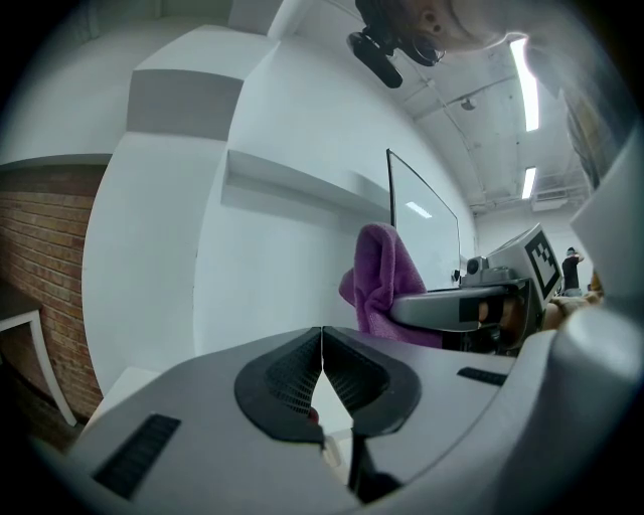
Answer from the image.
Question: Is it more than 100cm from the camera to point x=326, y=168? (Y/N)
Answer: N

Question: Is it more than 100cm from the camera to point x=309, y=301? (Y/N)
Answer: N

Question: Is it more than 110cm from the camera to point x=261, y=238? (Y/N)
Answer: N

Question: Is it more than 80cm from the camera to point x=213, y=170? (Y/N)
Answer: N

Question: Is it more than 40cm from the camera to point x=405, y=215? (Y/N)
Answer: Y

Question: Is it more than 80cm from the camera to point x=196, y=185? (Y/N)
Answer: N

